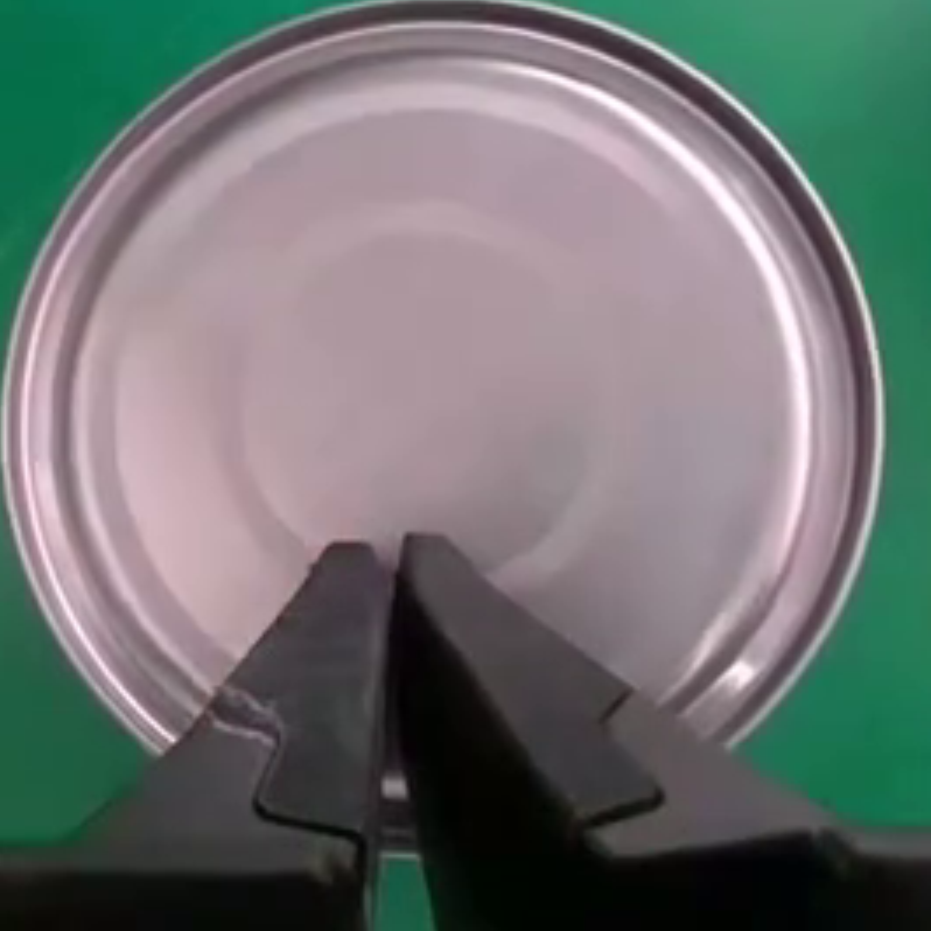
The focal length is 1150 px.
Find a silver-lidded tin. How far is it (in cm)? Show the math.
Pixel: (439, 295)
Endpoints: (10, 377), (878, 361)
Apparent span = sqrt((878 - 10)^2 + (377 - 361)^2) = 868 px
True span ≈ 10.1 cm
Distance from the camera = focal length * true span / apparent span = 1150 * 10.1 / 868 = 13.4 cm
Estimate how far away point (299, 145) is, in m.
0.14
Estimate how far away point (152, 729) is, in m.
0.13
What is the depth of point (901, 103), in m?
0.14
